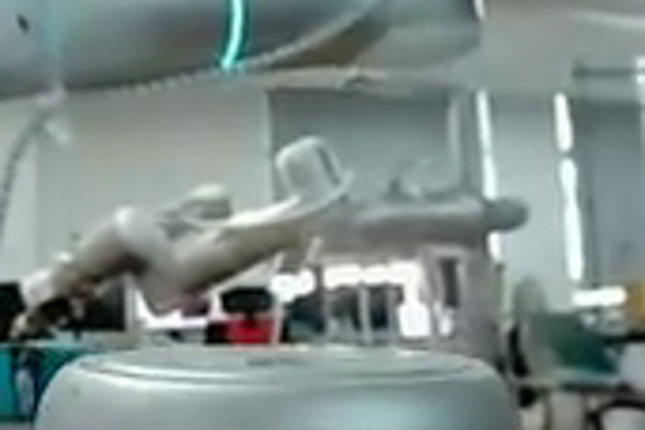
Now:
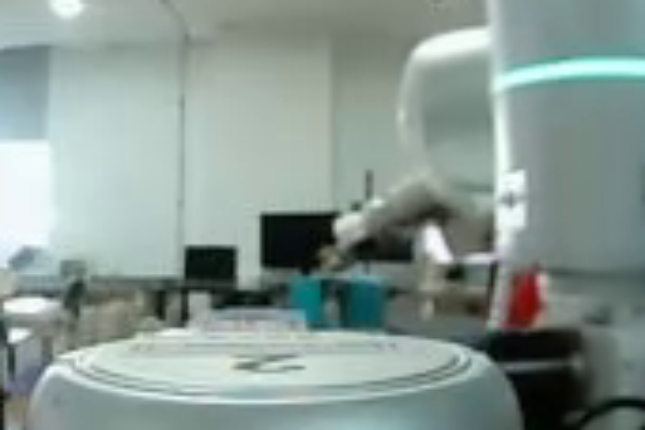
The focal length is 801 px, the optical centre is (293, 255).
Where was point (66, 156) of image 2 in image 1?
out of view
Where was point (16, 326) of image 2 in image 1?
out of view
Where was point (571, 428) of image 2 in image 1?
out of view
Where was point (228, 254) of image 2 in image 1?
out of view
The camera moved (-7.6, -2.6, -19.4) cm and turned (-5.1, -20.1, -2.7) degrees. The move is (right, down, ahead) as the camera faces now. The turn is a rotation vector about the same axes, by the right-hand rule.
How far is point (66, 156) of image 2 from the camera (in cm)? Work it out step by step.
Match in image 1: out of view, so can't triangulate
Depth by eye: about 493.1 cm
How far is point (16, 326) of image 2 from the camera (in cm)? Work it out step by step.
Match in image 1: out of view, so can't triangulate
Depth by eye: about 238.7 cm
